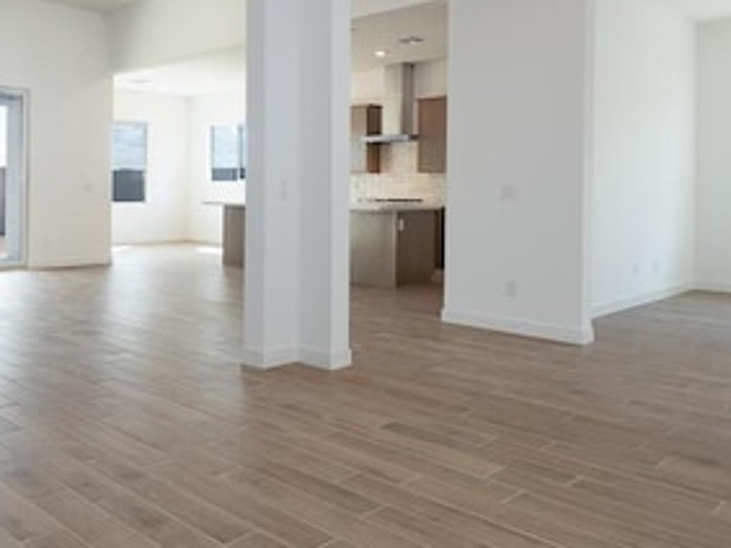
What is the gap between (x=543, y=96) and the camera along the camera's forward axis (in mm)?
5343

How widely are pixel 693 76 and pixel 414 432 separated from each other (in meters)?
6.61

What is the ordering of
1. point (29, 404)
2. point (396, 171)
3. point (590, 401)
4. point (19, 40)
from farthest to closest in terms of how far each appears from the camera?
point (396, 171)
point (19, 40)
point (590, 401)
point (29, 404)

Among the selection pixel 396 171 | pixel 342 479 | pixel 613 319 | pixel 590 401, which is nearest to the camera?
pixel 342 479

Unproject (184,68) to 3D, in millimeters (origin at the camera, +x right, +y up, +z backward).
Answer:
(-2652, 2984, -9585)

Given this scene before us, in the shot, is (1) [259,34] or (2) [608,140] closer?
(1) [259,34]

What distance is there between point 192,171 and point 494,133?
8.70 meters

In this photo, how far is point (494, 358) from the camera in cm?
479

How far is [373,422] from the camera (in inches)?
133

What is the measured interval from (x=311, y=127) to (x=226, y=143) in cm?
905

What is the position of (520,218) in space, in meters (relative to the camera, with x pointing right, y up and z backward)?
(1.13, 0.46, -5.56)

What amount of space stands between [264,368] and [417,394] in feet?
3.07

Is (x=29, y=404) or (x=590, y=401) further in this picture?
(x=590, y=401)

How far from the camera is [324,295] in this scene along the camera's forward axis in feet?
14.1

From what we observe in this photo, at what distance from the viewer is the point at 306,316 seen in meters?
4.42

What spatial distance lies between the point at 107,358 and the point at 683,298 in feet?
19.7

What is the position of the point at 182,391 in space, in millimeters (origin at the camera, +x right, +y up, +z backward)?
(-990, -606, -3678)

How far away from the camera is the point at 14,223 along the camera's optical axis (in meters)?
8.17

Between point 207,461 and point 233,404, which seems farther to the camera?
point 233,404

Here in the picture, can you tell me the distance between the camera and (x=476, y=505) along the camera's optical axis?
258 cm

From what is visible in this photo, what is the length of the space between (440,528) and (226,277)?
613 cm

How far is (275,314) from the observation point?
4.31 metres

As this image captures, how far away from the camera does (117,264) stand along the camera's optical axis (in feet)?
29.8
